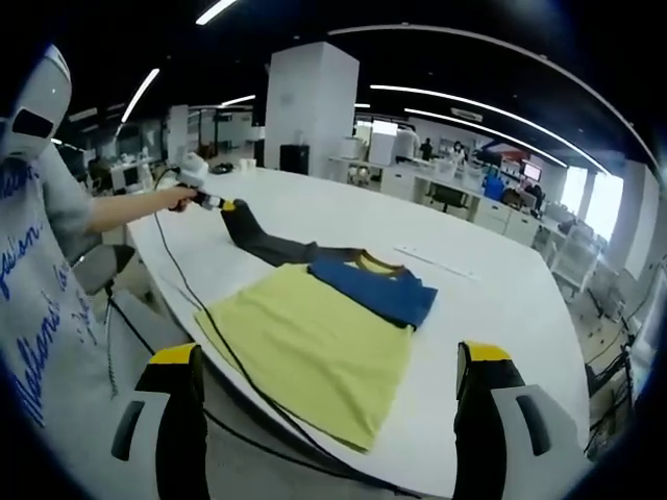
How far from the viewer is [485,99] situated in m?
2.975

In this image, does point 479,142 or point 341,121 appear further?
point 479,142

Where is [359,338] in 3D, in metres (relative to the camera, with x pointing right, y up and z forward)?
(0.051, -0.153, 0.361)

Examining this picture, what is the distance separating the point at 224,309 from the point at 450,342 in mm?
444

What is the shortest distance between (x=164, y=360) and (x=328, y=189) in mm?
1216

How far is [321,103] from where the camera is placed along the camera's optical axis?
2.492m

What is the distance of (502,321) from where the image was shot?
15.51 inches

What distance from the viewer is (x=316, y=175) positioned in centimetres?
297.5

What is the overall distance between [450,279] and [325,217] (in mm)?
503

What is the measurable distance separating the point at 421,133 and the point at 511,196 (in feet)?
16.369

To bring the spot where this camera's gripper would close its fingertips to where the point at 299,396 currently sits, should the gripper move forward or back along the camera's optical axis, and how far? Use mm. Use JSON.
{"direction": "forward", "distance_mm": 131}

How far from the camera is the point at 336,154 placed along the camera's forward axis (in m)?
3.098

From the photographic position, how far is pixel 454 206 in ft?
9.444

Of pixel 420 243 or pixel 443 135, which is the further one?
pixel 443 135

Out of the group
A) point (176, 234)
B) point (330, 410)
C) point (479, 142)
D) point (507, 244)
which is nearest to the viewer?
point (330, 410)

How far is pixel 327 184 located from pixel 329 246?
746 millimetres

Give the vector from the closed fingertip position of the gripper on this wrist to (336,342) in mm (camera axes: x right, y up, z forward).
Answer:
(0, -100, 222)

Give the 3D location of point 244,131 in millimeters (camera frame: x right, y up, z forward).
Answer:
(-2307, 3219, 5046)

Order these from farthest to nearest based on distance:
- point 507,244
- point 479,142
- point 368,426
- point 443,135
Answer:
point 443,135, point 479,142, point 507,244, point 368,426

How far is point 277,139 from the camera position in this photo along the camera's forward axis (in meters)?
2.983

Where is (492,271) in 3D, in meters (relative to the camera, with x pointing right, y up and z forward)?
(0.547, -0.071, 0.592)

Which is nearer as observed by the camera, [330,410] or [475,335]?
[330,410]

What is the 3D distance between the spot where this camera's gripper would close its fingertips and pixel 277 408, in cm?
21.4

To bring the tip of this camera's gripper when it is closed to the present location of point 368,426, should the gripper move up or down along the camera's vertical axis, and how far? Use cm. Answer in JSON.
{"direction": "down", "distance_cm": 17.8}

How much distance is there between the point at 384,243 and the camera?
0.693 meters

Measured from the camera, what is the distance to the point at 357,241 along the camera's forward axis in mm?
688

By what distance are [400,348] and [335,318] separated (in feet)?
0.441
